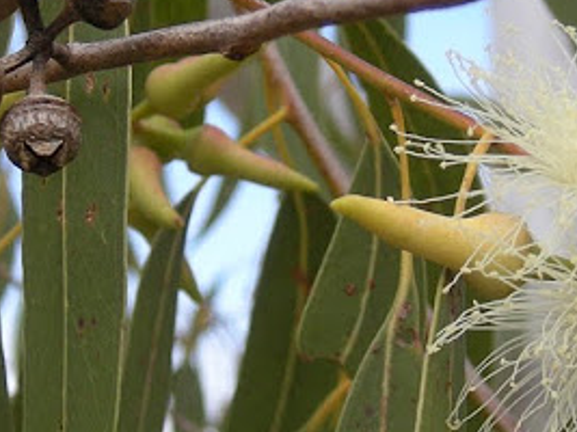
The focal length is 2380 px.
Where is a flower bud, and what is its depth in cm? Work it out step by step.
Pixel: (448, 240)
Opposite edges: (331, 204), (521, 264)
Span in pixels = sqrt((521 - 331)^2 + (264 - 204)^2) = 199 px
Physical span: about 1.9 cm
Depth = focal length * physical span / span in pixels = 2380 * 1.9 / 199 = 22.7 cm
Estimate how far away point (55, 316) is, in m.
0.247
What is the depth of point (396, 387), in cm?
25.4
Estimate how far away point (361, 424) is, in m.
0.253
